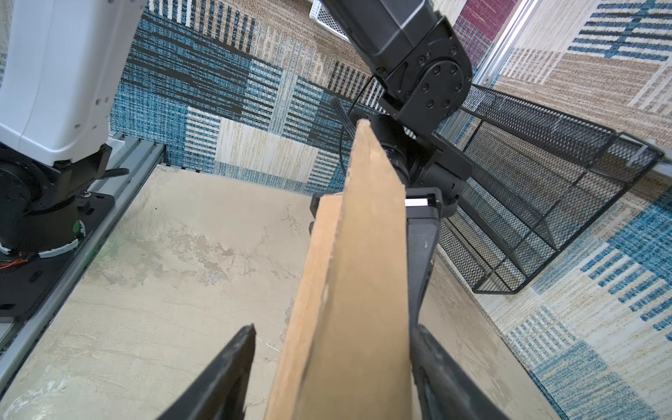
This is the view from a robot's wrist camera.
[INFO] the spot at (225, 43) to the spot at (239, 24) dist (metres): 0.04
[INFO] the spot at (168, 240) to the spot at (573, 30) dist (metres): 0.87
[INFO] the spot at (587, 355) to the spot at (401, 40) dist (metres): 0.58
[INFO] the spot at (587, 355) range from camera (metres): 0.41
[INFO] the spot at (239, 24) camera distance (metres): 0.48
